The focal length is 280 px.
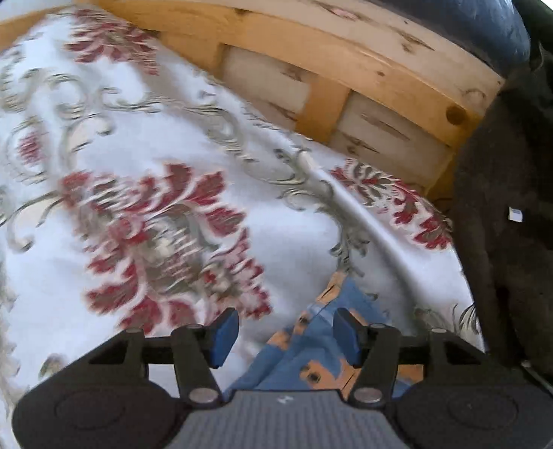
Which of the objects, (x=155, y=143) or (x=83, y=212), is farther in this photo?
(x=155, y=143)

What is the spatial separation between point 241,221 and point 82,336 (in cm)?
14.4

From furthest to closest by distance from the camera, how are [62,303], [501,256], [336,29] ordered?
[336,29] → [501,256] → [62,303]

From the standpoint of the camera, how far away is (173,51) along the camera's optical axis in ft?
1.11

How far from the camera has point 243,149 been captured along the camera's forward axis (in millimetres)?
264

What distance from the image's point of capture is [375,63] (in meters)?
0.27

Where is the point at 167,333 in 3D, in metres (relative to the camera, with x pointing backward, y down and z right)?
(-0.172, 0.074, -0.075)

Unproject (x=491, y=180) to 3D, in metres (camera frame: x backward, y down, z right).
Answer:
(-0.192, -0.042, 0.188)

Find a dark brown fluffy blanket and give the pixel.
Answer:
(529,230)

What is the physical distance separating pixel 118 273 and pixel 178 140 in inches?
5.31

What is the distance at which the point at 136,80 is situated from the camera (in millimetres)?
261

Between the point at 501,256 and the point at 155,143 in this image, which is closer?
the point at 501,256

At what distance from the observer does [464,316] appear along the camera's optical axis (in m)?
0.16

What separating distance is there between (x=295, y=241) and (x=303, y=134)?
0.651 feet

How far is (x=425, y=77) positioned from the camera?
26.4 cm

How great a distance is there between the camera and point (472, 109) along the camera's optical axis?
25.4 cm

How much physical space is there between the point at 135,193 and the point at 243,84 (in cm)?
24.1

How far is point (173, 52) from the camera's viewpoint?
33.5 cm
